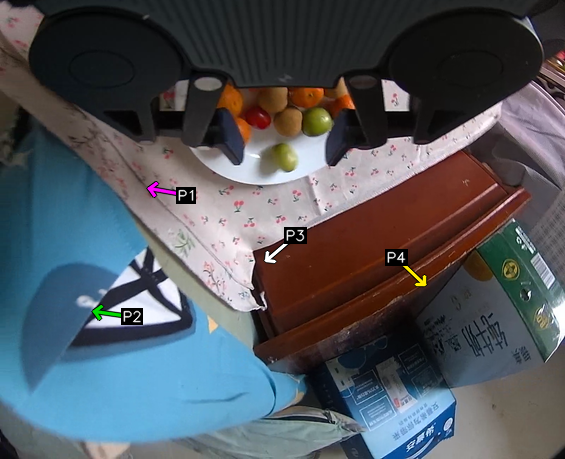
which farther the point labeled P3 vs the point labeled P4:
the point labeled P3
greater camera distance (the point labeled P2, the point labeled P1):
the point labeled P1
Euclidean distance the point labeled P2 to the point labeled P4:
12.7 in
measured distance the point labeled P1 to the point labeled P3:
8.5 in
